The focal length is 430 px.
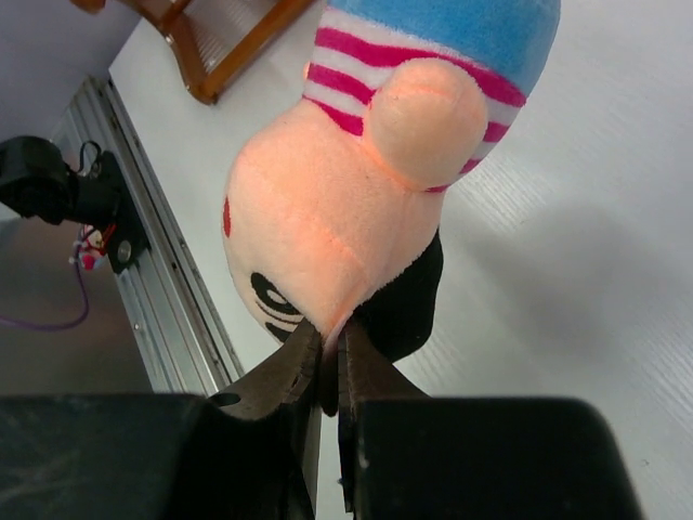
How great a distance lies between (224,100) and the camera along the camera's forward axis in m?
0.515

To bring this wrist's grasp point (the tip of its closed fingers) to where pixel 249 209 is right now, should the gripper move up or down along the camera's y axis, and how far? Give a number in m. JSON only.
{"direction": "up", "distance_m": 0.036}

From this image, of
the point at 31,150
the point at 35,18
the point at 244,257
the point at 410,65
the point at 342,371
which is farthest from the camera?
the point at 35,18

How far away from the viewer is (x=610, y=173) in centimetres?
28.6

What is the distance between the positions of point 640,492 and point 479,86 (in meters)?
0.263

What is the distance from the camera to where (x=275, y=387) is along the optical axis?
0.265 ft

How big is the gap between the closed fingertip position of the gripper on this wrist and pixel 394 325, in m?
0.023

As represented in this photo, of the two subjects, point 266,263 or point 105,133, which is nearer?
point 266,263

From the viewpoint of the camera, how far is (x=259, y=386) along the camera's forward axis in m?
0.081

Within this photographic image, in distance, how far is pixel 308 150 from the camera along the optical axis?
0.128 metres

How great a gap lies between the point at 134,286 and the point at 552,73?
51.2 centimetres

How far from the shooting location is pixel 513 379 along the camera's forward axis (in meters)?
0.295

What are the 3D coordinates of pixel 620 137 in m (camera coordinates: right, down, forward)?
(0.184, -0.085, 0.286)

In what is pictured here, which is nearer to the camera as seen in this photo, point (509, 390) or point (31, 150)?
point (509, 390)

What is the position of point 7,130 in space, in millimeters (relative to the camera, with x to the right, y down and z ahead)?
(-595, -231, 736)

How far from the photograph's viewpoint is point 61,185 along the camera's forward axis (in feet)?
1.630

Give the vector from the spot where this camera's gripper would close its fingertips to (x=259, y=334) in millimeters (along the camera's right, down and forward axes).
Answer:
(-83, 50, 271)

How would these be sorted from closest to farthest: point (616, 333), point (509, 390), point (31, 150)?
point (616, 333) → point (509, 390) → point (31, 150)

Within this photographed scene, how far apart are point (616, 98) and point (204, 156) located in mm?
424

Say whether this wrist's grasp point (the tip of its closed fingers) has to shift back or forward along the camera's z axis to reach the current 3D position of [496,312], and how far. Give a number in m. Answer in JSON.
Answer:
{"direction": "forward", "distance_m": 0.160}

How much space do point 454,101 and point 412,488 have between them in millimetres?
102

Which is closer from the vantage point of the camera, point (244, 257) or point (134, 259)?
point (244, 257)

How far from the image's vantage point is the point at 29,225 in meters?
0.736

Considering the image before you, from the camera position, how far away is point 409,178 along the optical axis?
125mm

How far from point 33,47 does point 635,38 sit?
31.92 inches

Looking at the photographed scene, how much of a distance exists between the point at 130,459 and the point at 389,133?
0.104 meters

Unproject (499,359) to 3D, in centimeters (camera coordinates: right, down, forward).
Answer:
(10.7, 6.8, 30.2)
